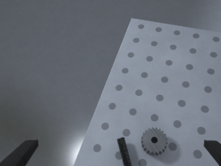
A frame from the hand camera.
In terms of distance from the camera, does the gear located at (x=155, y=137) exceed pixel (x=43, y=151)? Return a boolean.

false

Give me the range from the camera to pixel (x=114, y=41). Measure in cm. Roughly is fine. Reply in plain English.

Pixel (x=114, y=41) has a depth from the camera of 152 cm.

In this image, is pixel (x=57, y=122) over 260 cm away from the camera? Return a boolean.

false

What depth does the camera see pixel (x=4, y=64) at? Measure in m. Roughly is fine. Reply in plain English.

Pixel (x=4, y=64) lies at roughly 1.56 m from the camera.

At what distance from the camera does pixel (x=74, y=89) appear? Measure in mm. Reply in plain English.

Looking through the camera, pixel (x=74, y=89) is about 1385 mm away.

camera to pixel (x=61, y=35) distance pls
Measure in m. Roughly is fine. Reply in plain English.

The camera sees pixel (x=61, y=35) at a depth of 1.62 m.

